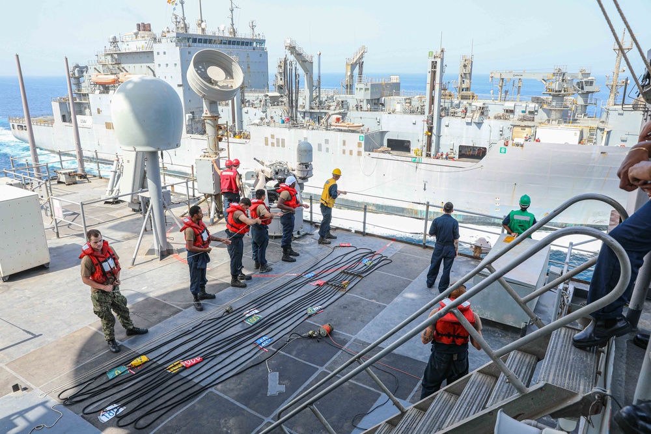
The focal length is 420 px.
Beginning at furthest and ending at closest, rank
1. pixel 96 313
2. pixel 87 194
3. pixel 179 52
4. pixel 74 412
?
pixel 179 52, pixel 87 194, pixel 96 313, pixel 74 412

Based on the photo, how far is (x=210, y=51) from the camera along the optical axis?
10773 millimetres

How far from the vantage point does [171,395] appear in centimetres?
452

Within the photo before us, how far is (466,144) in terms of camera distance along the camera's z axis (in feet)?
87.6

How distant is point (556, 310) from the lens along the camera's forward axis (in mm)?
4293

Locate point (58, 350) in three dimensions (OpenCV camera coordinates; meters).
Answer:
(-3.40, 1.70, 5.31)

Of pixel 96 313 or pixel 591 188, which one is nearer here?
pixel 96 313

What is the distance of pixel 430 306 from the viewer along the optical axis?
2.84 meters

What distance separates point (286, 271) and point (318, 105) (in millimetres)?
31256

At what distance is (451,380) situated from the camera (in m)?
4.04

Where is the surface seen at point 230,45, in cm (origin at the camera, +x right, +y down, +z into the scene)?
(-815, -1473, 3591)

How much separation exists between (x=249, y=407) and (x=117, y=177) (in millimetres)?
10474

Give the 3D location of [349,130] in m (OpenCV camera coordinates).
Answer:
(1.57, -5.57, 26.83)

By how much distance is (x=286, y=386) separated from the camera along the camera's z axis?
4.68 metres

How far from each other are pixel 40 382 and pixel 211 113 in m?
7.23

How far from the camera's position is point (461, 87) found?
1490 inches

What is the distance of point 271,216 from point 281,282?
117 cm

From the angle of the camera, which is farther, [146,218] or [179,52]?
[179,52]

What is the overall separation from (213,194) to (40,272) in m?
4.02

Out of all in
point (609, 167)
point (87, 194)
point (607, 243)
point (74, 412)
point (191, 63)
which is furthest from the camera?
point (609, 167)

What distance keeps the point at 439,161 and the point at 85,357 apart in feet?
71.0

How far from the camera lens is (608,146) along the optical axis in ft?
69.6

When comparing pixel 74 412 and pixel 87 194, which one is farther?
pixel 87 194
